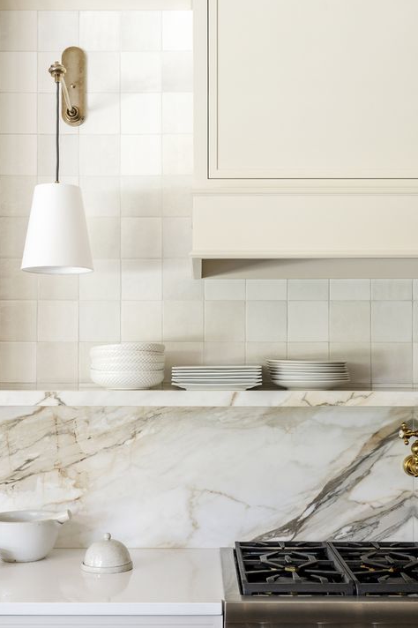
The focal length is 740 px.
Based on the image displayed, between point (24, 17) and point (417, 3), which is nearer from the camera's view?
point (417, 3)

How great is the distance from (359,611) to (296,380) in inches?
24.5

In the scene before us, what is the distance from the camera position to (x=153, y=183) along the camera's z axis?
7.54 feet

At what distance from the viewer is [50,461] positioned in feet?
7.34

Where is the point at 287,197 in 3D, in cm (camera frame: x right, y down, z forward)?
(20, -29, 187)

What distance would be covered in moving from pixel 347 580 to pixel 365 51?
1306mm

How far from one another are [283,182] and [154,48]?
747mm

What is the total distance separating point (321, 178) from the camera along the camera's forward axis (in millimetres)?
1869

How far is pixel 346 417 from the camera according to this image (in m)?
2.26

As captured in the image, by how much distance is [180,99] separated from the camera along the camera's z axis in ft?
7.58

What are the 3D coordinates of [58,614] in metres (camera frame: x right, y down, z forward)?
(-0.35, 0.70, 1.69)

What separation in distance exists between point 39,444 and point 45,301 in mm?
439

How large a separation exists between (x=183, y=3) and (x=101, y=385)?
118cm

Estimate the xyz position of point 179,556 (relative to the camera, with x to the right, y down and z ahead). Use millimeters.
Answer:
(-86, 707, 2128)

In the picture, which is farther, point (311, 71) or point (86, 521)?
point (86, 521)

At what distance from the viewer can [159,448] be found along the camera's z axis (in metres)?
2.24

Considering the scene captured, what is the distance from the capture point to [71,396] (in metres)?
1.97

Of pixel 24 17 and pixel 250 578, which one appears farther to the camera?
pixel 24 17

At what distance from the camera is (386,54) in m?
1.89

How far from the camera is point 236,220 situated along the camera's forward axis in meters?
1.86

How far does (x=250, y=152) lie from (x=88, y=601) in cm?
116
